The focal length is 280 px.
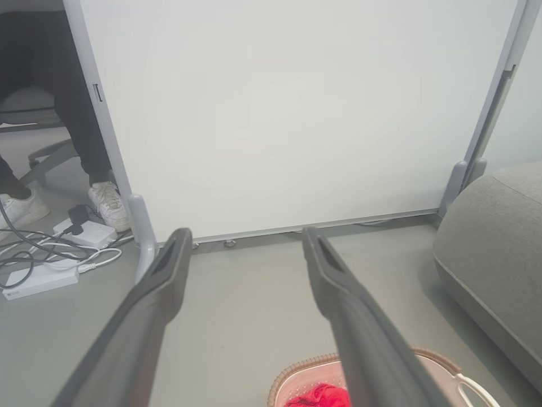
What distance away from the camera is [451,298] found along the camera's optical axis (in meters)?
0.666

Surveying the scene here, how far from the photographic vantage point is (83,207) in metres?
0.979

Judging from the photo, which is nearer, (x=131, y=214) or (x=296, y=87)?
(x=296, y=87)

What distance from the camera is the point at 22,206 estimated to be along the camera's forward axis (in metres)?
0.986

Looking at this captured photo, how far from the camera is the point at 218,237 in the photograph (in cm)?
82.5

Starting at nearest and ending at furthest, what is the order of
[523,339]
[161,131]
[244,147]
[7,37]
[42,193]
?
1. [523,339]
2. [161,131]
3. [244,147]
4. [7,37]
5. [42,193]

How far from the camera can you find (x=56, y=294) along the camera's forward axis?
71.8 cm

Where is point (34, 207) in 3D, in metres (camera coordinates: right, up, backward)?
(-0.960, -0.013, -1.034)

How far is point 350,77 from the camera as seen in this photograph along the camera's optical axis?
671mm

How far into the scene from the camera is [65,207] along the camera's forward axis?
3.761 ft

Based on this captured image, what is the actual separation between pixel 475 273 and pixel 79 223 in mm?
1188

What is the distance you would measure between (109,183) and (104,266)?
347 millimetres

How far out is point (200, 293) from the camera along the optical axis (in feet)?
2.400

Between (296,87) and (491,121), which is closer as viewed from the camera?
(296,87)

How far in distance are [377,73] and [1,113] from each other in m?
1.226

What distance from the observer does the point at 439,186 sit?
91.6 centimetres

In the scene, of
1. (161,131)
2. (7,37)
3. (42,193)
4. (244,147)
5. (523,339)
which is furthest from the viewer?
(42,193)

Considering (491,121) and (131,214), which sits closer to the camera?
(131,214)

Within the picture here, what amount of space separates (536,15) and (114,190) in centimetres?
136.0

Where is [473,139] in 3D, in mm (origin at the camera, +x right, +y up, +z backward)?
(601, 189, -850)

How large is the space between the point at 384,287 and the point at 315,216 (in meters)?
0.275

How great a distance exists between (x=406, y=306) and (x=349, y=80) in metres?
0.576

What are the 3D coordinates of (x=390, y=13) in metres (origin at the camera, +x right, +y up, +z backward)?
(0.259, 0.412, -0.619)
